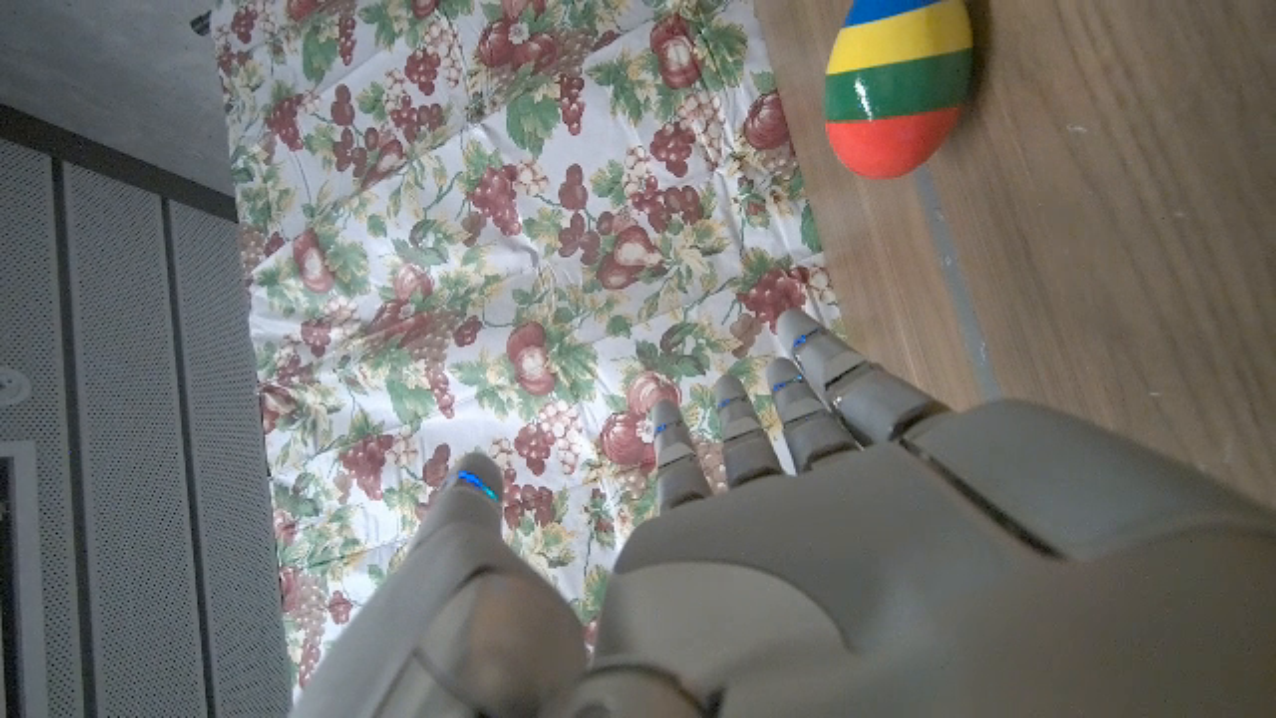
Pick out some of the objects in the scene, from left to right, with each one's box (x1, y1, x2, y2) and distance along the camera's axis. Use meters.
1. floral fruit tablecloth: [213, 0, 837, 686]; 0.638 m
2. striped colorful maraca: [825, 0, 973, 178]; 0.174 m

